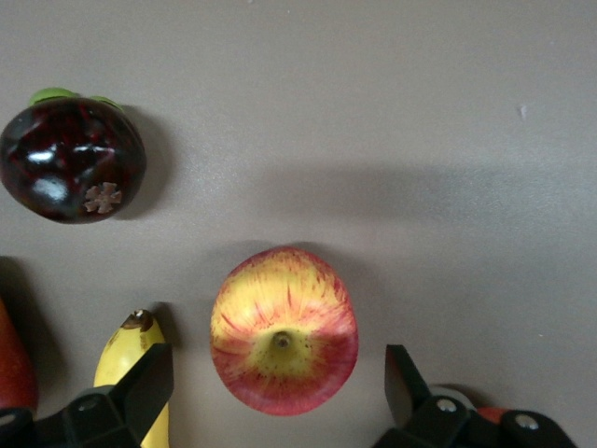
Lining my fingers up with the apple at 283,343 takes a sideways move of 0.1 in to the right.
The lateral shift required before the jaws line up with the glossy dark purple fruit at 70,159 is 3.5 in to the left.
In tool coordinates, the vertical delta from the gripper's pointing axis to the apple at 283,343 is 0.5 in up.
